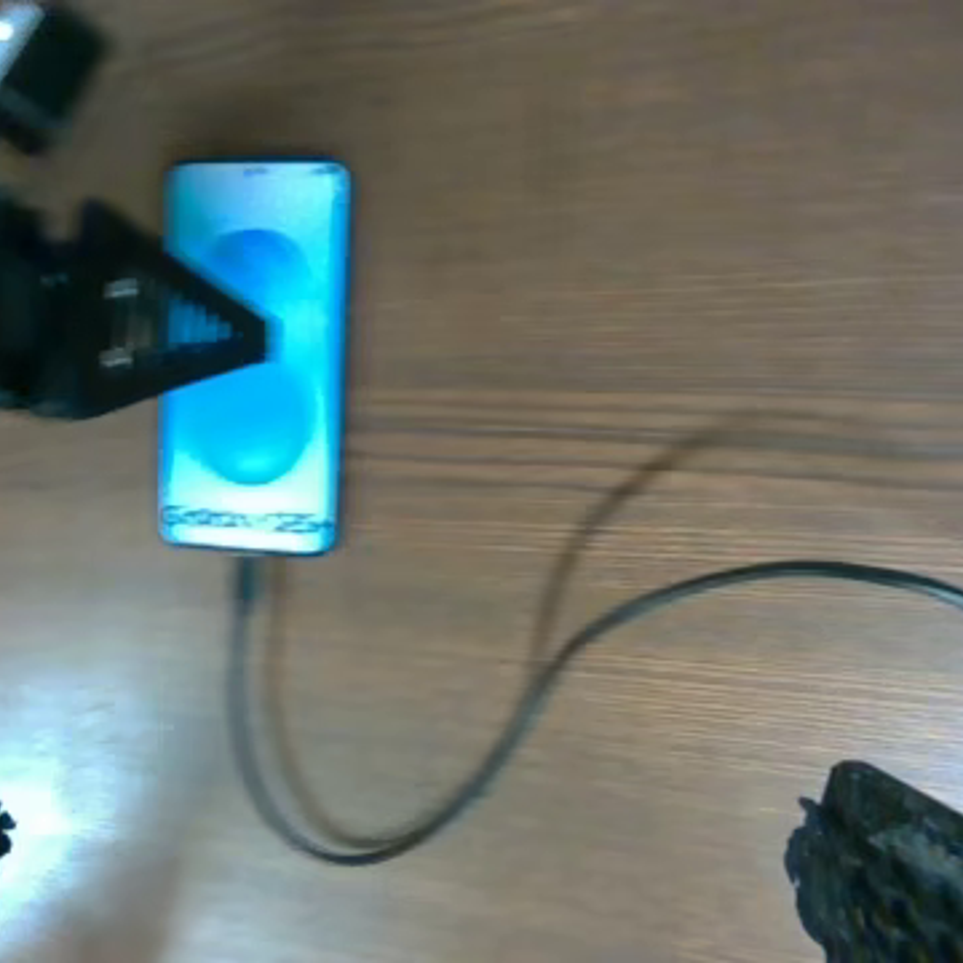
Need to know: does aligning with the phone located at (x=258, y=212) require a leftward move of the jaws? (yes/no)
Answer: Yes
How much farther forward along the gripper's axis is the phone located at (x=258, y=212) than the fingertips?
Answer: The gripper's remaining advance to be level with the phone located at (x=258, y=212) is 29.3 cm.
